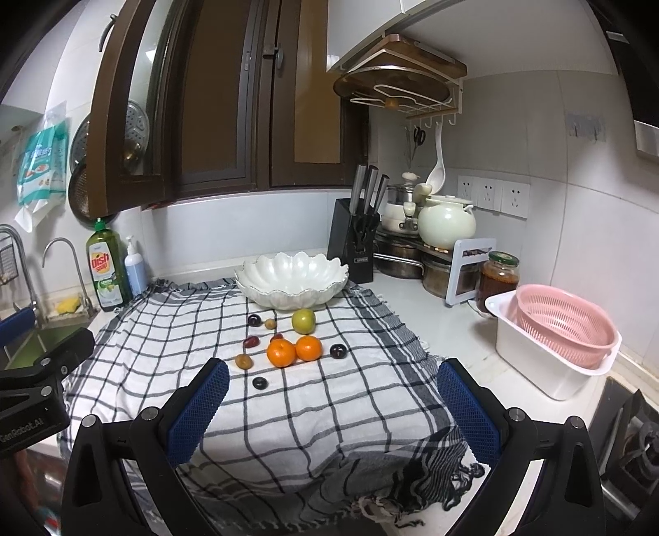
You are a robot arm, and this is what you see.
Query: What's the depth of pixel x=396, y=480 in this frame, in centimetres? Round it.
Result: 20 centimeters
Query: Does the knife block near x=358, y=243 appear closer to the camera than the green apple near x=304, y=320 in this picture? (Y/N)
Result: N
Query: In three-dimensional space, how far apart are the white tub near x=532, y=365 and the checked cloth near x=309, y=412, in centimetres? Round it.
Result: 37 centimeters
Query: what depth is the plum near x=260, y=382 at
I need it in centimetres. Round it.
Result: 34 centimeters
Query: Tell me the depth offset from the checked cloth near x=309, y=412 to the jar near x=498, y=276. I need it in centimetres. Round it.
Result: 19 centimeters
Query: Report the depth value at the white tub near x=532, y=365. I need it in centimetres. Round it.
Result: 31 centimeters
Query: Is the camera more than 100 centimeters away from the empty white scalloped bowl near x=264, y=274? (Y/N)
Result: N
